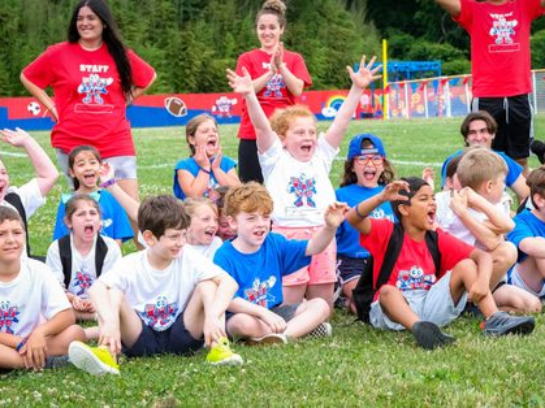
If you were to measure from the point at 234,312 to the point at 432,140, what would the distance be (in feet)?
65.6

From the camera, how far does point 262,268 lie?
644cm

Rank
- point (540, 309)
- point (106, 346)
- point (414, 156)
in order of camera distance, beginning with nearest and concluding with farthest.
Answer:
point (106, 346), point (540, 309), point (414, 156)

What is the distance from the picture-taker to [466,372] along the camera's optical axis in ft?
16.3

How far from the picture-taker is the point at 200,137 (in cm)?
825

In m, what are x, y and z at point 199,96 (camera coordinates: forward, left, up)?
(46.07, 3.20, 4.72)

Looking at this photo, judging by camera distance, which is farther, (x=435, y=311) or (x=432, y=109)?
(x=432, y=109)

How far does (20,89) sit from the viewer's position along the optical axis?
46474 mm

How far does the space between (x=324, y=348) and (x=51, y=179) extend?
246cm

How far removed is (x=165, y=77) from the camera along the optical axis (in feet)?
164

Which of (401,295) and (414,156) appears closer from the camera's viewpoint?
(401,295)

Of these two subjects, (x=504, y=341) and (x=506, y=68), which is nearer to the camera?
(x=504, y=341)

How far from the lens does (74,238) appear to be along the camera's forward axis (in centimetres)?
710

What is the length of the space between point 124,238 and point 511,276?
3.06m

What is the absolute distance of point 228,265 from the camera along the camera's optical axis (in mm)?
6397

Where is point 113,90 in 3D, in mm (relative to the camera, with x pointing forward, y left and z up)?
(8526, 1288, 924)

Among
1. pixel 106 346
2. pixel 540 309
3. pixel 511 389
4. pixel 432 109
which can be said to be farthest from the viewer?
pixel 432 109

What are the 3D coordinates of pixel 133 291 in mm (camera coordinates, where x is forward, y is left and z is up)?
(5942, 788, -497)

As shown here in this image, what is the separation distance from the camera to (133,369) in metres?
5.43

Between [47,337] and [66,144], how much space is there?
2.95 metres

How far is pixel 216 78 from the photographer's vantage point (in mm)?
51062

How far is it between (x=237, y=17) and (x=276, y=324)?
50617 mm

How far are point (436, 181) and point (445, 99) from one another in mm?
30342
